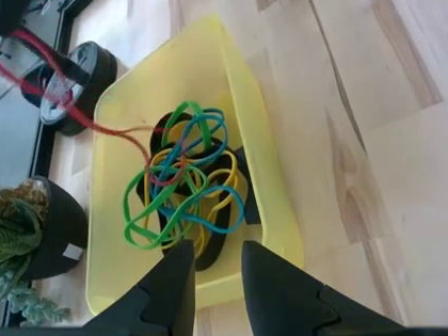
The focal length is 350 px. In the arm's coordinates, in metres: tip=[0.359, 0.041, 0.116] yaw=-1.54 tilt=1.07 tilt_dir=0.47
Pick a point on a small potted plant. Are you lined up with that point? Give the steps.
Small potted plant: at (3, 240)
Where the gripper would land if lowered straight down: (333, 318)
Offset right in the picture: about -0.210 m
Offset up in the picture: about 0.072 m
Picture right, in the arm's axes = (cos(yaw), sin(yaw)) = (cos(-1.54), sin(-1.54)) = (0.031, -1.000)
Picture up, in the arm's axes = (-sin(yaw), cos(yaw)) = (1.000, 0.031)
Move = offset right * picture right + offset up * picture up = -0.210 * (0.031, -1.000) + 0.072 * (1.000, 0.031) = (0.065, 0.212) m
Target = tip + move = (0.359, 0.041) + (0.065, 0.212) = (0.424, 0.253) m
Distance to move = sqrt(0.065^2 + 0.212^2) = 0.222 m
Lined up (within 0.02 m)? 0.222 >= 0.02, so no
